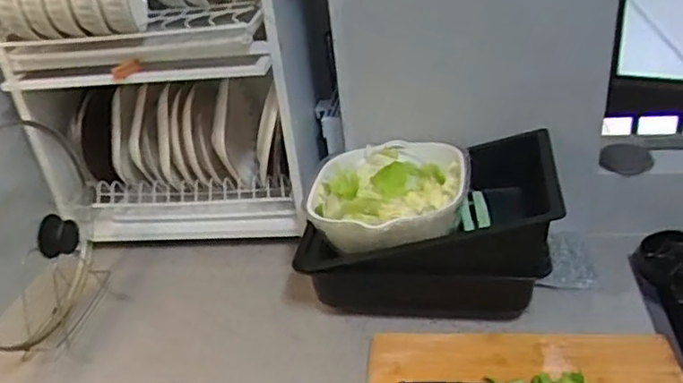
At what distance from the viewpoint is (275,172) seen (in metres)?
1.065

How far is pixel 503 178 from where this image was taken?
103.8 cm

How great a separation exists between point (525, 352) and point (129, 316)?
612 mm

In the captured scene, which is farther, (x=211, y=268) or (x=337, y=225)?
(x=211, y=268)

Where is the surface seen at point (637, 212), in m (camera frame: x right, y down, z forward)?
(0.464, 0.033, 0.968)

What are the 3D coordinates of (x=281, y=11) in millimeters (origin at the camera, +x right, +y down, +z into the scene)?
(-91, -277, 949)

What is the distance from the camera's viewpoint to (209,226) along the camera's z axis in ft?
3.594

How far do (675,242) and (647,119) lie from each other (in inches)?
30.81

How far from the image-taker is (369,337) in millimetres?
897

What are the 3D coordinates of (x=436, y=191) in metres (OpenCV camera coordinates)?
(0.131, -0.001, 0.848)

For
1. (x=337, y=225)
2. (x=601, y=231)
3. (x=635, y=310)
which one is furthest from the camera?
(x=601, y=231)

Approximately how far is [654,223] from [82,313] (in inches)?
35.70

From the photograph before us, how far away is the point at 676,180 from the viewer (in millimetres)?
949

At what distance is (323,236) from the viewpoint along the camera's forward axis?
858 mm

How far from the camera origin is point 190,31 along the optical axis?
831 millimetres

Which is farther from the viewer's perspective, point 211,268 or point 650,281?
point 211,268

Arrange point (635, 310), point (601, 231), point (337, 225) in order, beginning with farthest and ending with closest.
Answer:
point (601, 231) → point (635, 310) → point (337, 225)

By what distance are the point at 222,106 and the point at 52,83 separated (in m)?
0.263

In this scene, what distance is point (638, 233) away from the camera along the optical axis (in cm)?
98.4

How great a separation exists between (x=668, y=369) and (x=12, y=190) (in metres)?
0.956

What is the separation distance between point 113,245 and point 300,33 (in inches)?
19.40

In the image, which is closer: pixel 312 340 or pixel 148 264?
pixel 312 340

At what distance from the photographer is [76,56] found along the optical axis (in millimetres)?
874
